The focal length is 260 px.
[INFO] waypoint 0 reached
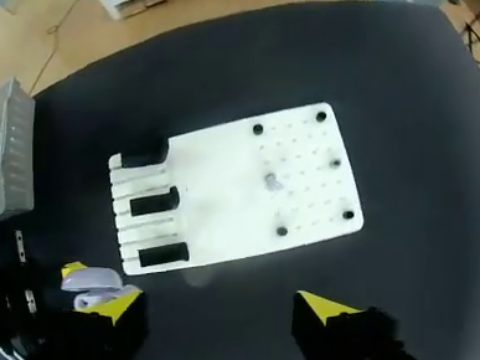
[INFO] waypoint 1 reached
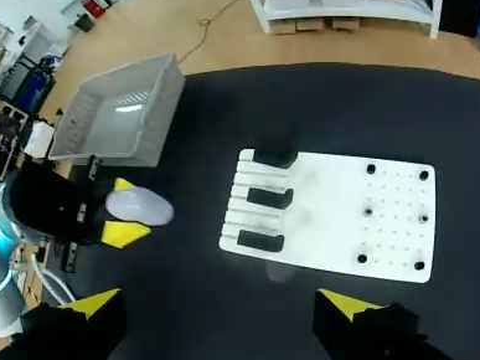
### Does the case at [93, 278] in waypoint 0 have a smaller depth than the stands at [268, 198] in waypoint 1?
yes

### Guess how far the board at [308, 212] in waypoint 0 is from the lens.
11.3 inches

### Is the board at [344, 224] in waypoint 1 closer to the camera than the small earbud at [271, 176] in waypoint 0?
no

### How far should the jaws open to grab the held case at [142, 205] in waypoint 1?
1.1 inches

